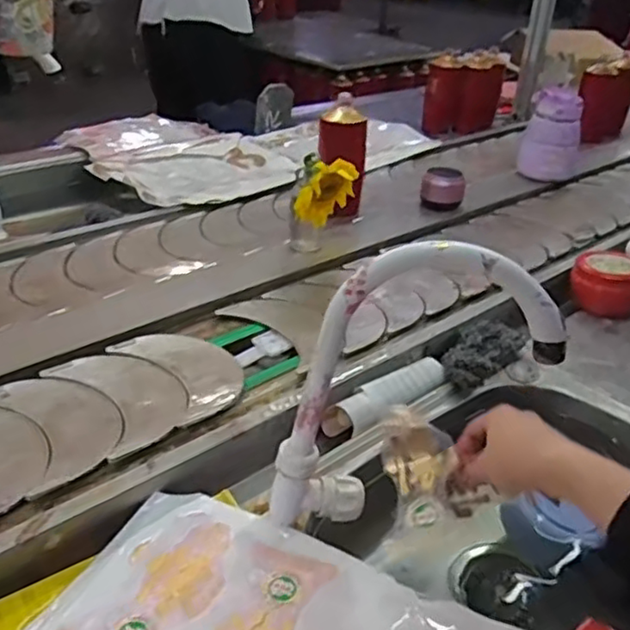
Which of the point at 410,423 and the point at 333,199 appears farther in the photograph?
the point at 333,199

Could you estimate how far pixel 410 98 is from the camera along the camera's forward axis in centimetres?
216.3

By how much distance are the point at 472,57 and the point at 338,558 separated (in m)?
1.519

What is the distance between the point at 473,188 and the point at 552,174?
0.161 metres

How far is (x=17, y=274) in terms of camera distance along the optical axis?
3.024 ft

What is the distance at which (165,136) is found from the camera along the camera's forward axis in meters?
1.554

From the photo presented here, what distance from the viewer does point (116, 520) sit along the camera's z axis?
58.5 cm

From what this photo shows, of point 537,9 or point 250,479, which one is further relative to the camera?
point 537,9

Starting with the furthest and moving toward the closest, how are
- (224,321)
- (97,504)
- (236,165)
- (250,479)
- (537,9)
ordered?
(537,9) → (236,165) → (224,321) → (250,479) → (97,504)

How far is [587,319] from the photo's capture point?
0.962 metres

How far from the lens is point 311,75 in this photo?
2098 mm

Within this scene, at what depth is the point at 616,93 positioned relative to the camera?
1.656 metres

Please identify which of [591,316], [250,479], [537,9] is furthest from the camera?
[537,9]

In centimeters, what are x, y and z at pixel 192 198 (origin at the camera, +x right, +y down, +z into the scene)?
(-21.7, -20.6, 115.3)

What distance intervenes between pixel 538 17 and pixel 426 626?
169.5cm

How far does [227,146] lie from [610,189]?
2.660 ft

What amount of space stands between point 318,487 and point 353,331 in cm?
30.7

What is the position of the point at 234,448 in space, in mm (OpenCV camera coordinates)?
(-80, 133, 648)

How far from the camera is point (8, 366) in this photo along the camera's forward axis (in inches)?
29.15

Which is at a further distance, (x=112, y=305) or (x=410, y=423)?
(x=112, y=305)

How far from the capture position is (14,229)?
128.7 centimetres

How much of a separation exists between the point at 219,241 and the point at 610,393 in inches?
24.29

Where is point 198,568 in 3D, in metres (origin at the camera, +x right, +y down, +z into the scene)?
(-0.098, 0.213, 0.548)
